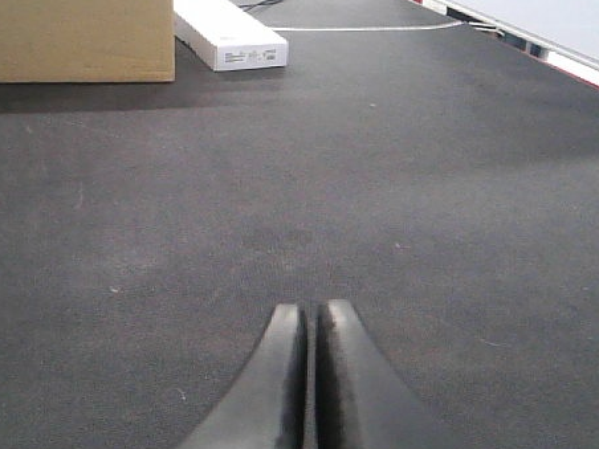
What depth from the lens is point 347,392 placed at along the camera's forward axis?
0.302 ft

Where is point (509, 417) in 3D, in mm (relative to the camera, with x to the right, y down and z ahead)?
(148, 136, 470)

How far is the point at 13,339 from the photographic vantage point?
504 mm

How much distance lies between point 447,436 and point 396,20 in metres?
1.550

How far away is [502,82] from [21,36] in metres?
0.795

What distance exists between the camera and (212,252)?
0.625m

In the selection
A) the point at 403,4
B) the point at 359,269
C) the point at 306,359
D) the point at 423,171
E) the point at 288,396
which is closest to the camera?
the point at 288,396

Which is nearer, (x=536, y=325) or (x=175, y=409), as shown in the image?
(x=175, y=409)

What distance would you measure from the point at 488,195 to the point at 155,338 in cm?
43.4

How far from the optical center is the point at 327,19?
150.0 centimetres

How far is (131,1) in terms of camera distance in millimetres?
954

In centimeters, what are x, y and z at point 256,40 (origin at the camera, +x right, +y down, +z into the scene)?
(-7.4, -31.8, 111.4)

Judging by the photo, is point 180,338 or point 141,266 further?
point 141,266

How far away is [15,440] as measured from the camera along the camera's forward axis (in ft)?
1.397

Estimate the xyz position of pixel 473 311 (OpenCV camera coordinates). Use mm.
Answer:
(151, 75, 570)

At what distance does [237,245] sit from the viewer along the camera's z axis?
637 mm

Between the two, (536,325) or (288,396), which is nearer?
(288,396)

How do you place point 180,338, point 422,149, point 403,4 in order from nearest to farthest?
1. point 180,338
2. point 422,149
3. point 403,4

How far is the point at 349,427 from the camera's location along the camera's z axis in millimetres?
84

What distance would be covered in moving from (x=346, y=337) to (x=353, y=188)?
654 mm

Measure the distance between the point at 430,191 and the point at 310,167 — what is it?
147 mm

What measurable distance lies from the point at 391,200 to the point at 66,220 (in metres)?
0.346

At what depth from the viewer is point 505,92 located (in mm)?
1112
